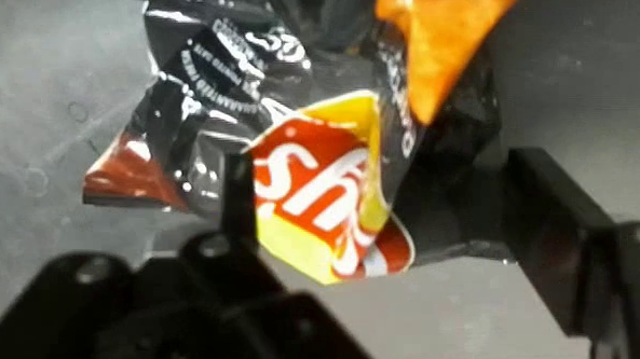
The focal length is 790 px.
[request] How much farther off is the spot at (93, 134) than the spot at (596, 80) in millimetres? Just the number.
[reply] 41
[request] Checking: how far is the crumpled black packet at (284, 11) from my camera right now in millimetres? Just the number.
[reply] 153
[request] How far away from the viewer does the spot at (28, 153) sit in millimetres? Just the number.
[reply] 257
